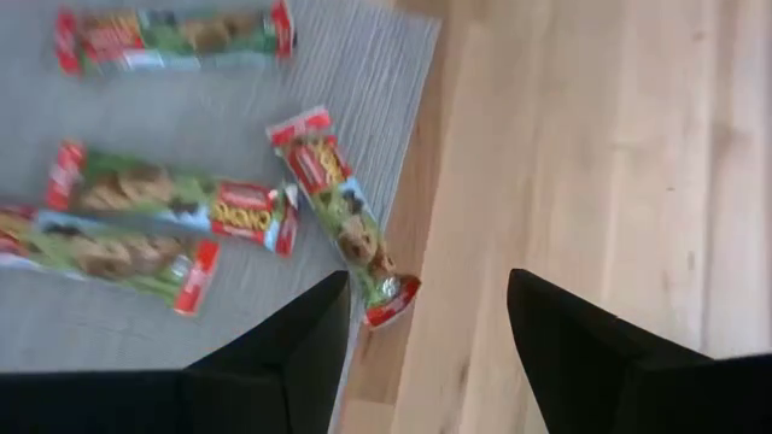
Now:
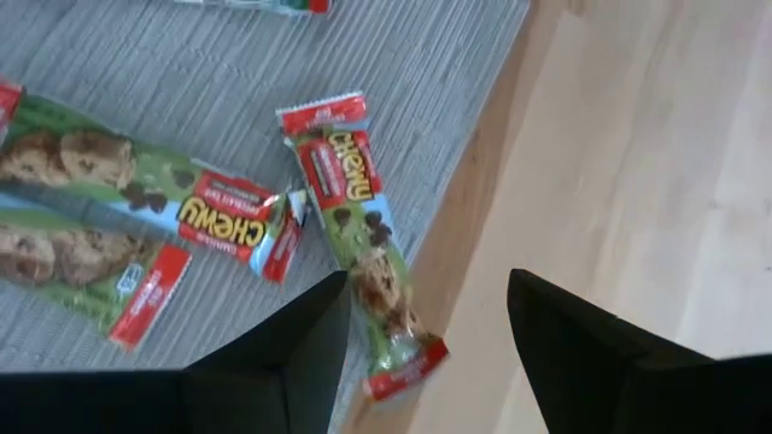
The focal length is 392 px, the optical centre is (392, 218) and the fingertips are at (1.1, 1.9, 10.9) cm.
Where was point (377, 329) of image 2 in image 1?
[364, 272]
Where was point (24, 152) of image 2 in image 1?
[96, 188]
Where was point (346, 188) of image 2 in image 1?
[325, 177]
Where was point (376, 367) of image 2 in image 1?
[370, 302]
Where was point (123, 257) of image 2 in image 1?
[174, 251]
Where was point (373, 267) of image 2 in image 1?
[354, 228]
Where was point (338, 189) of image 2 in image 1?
[320, 179]
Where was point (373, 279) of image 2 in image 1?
[355, 237]
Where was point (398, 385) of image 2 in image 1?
[389, 314]
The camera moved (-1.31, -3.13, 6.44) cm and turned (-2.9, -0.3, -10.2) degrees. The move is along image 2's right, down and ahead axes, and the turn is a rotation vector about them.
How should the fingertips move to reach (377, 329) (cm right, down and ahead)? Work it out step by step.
In image 1: (364, 272)
Lens distortion: small
Without the rotation = (364, 272) rotated by (2.9, 0.3, 10.2) degrees = (359, 246)
Disparity in y = 246 - 329 = -83 px
Pixels from centre = 246 - 218 = 28 px
Depth = (focal length × move down - pixels from centre × move ahead) / disparity = (392 × (-3.13) - 28 × 6.44) / (-83) = (-1226.96 - 180.32) / (-83) = -1407.28 / (-83) = 17.0 cm
Right of the camera = (x - centre x) × depth / focal length = (377 - 392) × 17.0 / 392 = -0.7 cm
Down from the camera = (y - centre y) × depth / focal length = (329 - 218) × 17.0 / 392 = 4.8 cm
From the fingertips = (right, down, depth) - fingertips = (-0.7, 4.8, 17.0) - (1.1, 1.9, 10.9) = (-1.8, 2.9, 6.1) cm
Between the fingers? no
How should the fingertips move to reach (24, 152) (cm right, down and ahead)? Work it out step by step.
In image 1: (96, 188)
Lens distortion: small
Without the rotation = (96, 188) rotated by (2.9, 0.3, 10.2) degrees = (108, 116)
Disparity in x = 108 - 24 = 84 px
Pixels from centre = 108 - 392 = -284 px
Depth = (focal length × move right - pixels from centre × move ahead) / disparity = (392 × (-1.31) - (-284) × 6.44) / 84 = (-513.52 - (-1828.96)) / 84 = 1315.44 / 84 = 15.7 cm
Right of the camera ≈ -14.9 cm
Down from the camera ≈ -2.7 cm
From the fingertips = (right, down, depth) - fingertips = (-14.9, -2.7, 15.7) - (1.1, 1.9, 10.9) = (-16.0, -4.6, 4.8) cm
Between the fingers? no
